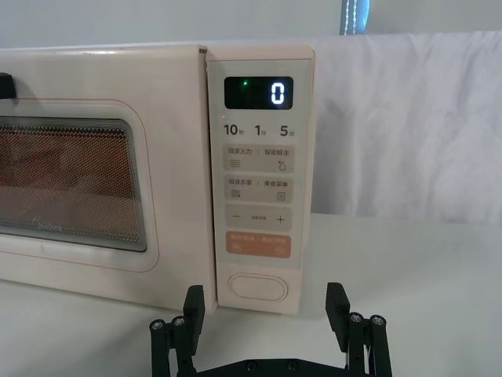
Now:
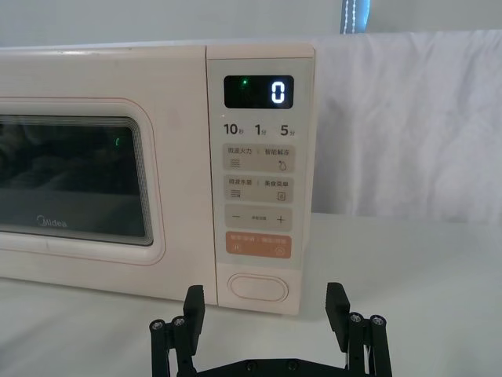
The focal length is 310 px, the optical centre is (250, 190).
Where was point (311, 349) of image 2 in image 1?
[310, 349]
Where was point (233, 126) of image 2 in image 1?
[233, 126]
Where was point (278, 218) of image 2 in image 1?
[278, 218]
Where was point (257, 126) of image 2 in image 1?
[257, 126]
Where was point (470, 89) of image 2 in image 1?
[469, 91]
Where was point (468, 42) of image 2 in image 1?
[467, 44]
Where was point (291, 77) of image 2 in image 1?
[291, 78]
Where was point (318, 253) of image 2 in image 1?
[317, 253]
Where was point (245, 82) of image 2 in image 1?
[245, 83]
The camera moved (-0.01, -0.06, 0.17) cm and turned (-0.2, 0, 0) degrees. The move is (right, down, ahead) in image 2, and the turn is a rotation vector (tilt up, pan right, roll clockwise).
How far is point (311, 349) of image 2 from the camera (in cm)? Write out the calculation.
Same point in image 1: (310, 349)
Lens distortion: small
With the camera's turn undone = (310, 349) rotated by (0.2, 0, 0) degrees = (310, 348)
Disparity in x = 310 - 311 = -1 px, too small to triangulate
Depth by eye ~ 27.7 cm
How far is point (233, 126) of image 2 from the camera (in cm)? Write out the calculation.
Same point in image 1: (233, 126)
Lens distortion: small
With the camera's turn undone = (233, 126) rotated by (0.2, 0, 0) degrees = (233, 125)
Disparity in y = 125 - 126 = -1 px, too small to triangulate
Depth by eye ~ 24.3 cm
